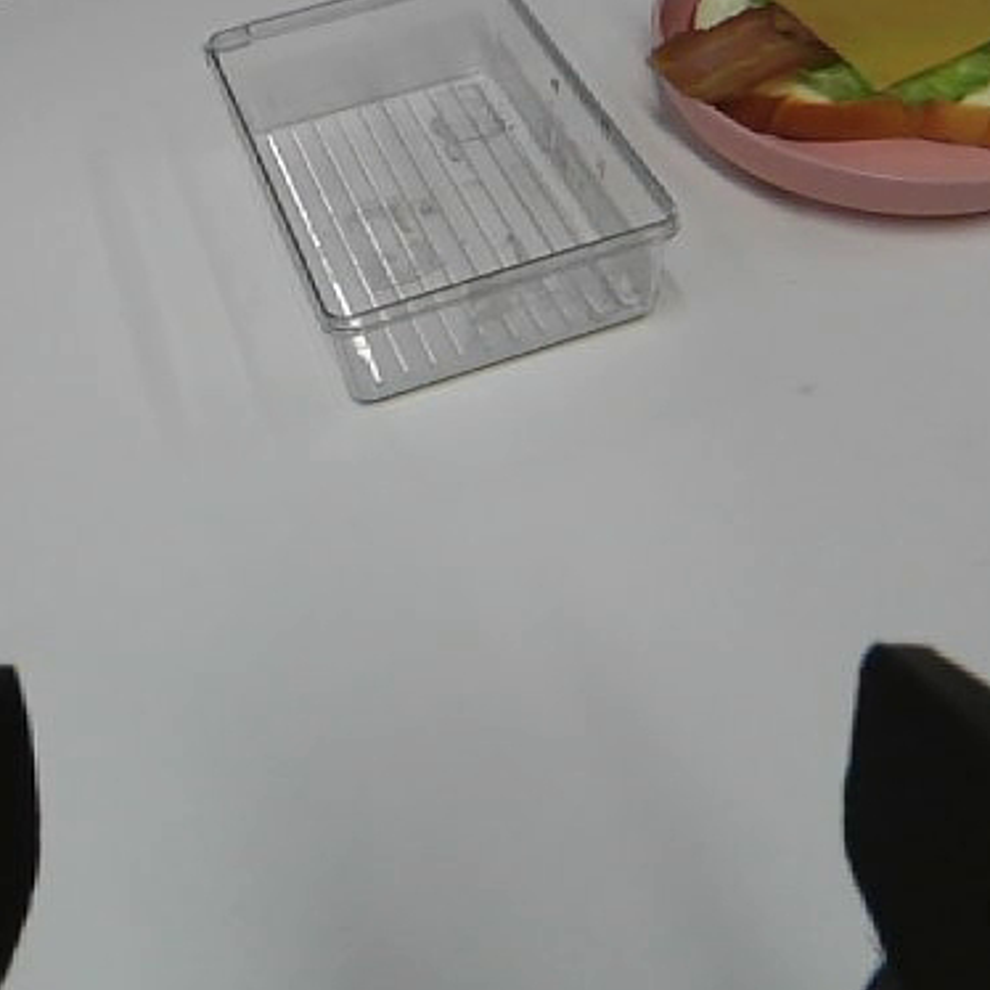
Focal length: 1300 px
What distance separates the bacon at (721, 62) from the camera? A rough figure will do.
21 inches.
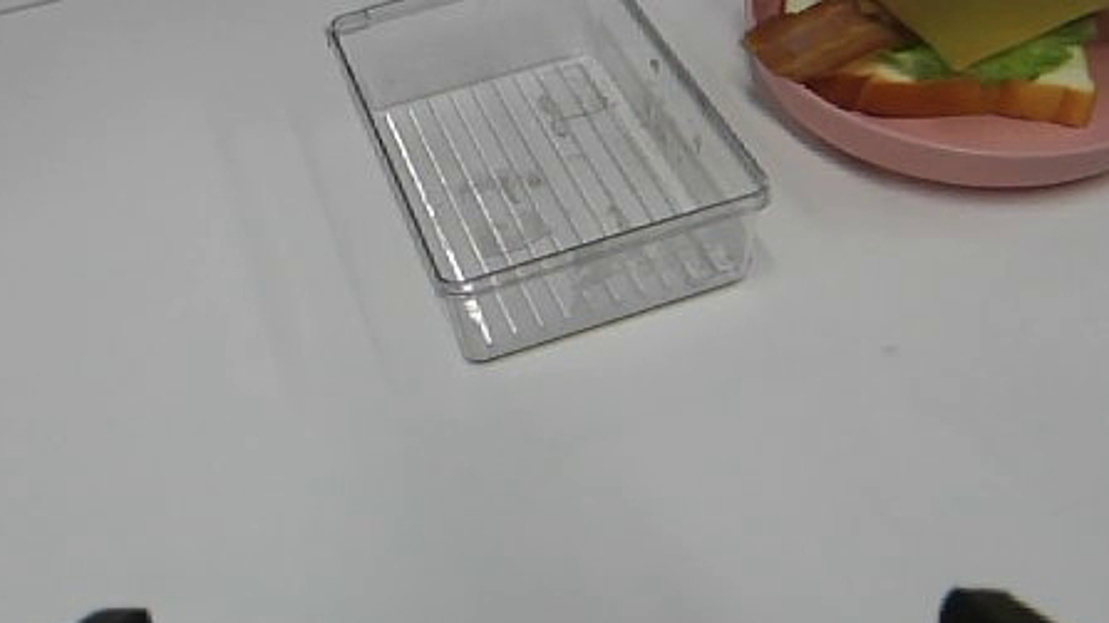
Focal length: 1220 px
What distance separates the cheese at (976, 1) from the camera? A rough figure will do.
21 inches.
